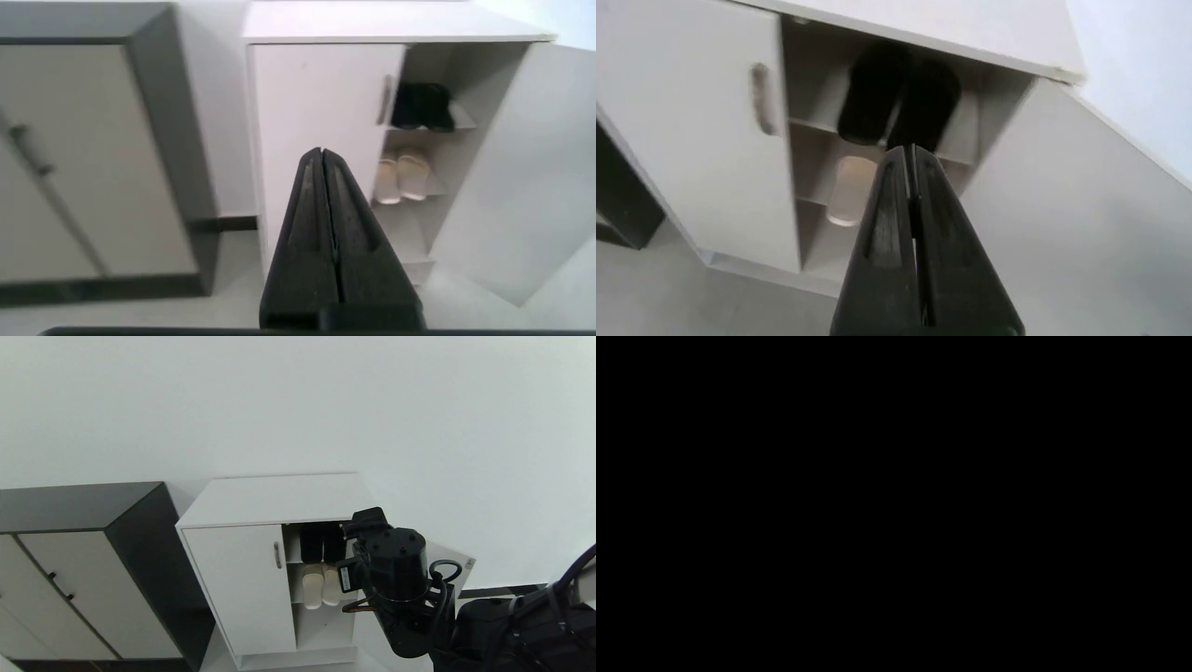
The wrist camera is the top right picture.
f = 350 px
I'm trying to figure out if the surface at x=776, y=267 or the black slippers at x=901, y=92 is closer to the camera. Which?
The black slippers at x=901, y=92.
I need to know which of the surface at x=844, y=78 and the surface at x=783, y=250 is farther from the camera.
The surface at x=783, y=250.
In this image, which is closer: the surface at x=662, y=76 or the surface at x=669, y=202?
The surface at x=662, y=76.
From this vantage point, how far off is the surface at x=874, y=106?
50.6 cm.
Can you tell how far the surface at x=826, y=101 is from the camera?
52.7 cm.
Distance from the surface at x=662, y=76 to the black slippers at x=901, y=92?
31.2 cm.
